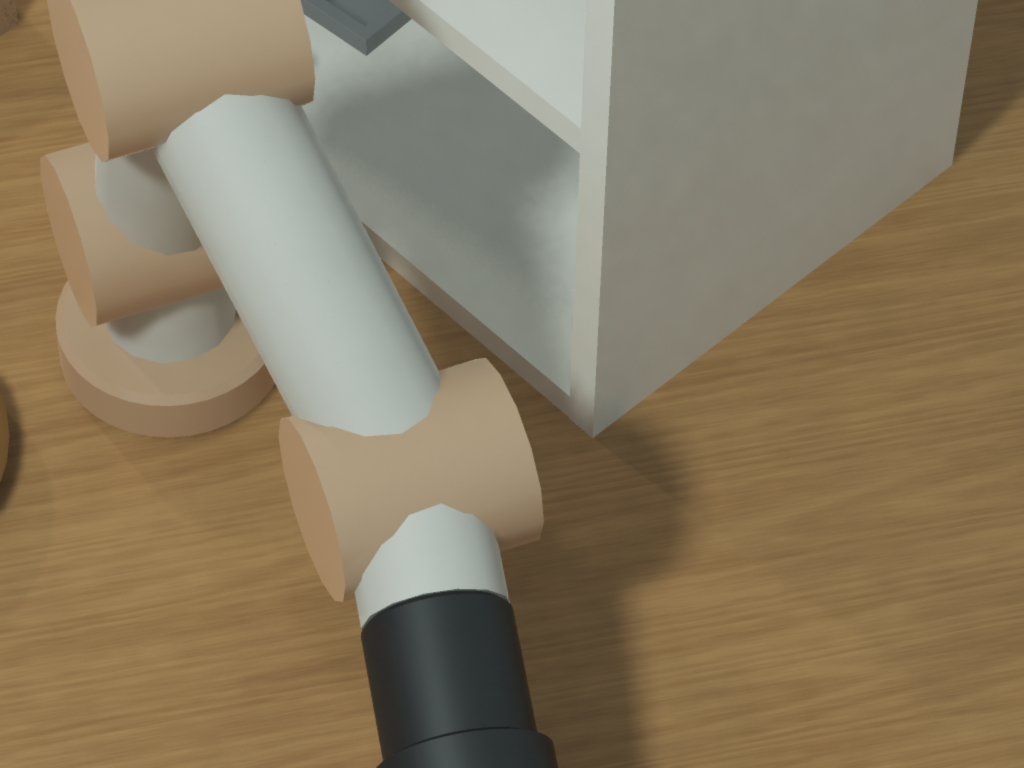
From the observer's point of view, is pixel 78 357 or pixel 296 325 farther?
pixel 78 357

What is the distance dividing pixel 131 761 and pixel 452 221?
366 millimetres

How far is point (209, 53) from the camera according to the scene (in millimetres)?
1742

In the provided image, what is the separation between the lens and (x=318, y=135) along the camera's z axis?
213.3 cm

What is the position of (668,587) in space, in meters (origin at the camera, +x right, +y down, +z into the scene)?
(0.079, 0.103, 1.974)

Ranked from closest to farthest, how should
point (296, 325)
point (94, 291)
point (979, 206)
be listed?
1. point (296, 325)
2. point (94, 291)
3. point (979, 206)

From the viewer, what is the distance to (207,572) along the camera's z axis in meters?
1.976

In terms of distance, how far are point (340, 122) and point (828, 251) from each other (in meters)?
0.277

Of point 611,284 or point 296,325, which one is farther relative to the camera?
point 611,284

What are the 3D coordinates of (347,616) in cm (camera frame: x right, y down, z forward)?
(-8.3, 11.7, 196.1)

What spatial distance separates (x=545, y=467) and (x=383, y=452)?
9.71 inches

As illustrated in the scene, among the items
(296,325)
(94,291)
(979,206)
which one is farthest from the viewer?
(979,206)

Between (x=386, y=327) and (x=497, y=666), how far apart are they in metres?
0.165

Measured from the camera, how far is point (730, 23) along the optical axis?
186.1 cm

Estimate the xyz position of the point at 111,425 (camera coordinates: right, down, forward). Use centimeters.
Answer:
(-20.9, 2.2, 203.2)

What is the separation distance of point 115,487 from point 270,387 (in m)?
0.099

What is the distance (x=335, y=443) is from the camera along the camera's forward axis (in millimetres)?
1787

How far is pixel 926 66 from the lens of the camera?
204.8 centimetres

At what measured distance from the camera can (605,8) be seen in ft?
5.831

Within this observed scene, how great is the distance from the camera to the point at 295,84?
176.7 cm

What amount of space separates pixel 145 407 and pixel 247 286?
239mm

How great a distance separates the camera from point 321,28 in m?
2.181

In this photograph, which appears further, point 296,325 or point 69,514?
point 69,514
